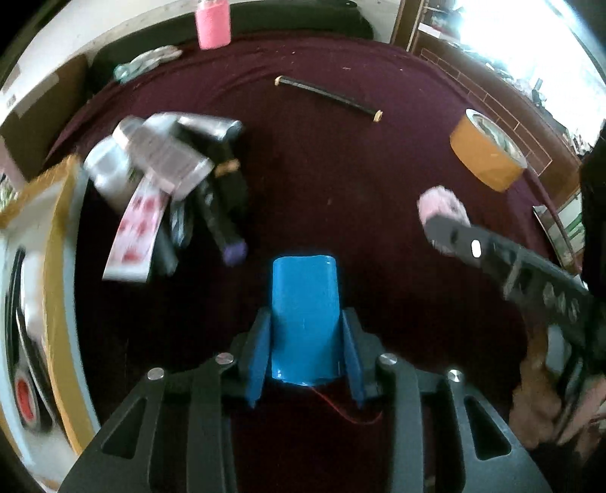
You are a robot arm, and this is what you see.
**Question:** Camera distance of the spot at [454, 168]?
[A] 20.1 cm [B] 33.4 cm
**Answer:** [A]

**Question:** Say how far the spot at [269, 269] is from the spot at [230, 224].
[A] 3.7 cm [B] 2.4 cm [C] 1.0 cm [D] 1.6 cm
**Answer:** [A]

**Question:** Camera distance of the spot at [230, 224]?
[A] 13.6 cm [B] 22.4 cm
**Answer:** [A]

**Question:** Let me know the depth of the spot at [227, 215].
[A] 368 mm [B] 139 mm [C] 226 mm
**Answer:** [B]

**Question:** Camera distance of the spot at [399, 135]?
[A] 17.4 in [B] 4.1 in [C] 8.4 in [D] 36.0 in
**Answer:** [C]

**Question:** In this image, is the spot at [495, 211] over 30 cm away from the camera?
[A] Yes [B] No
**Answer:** [B]

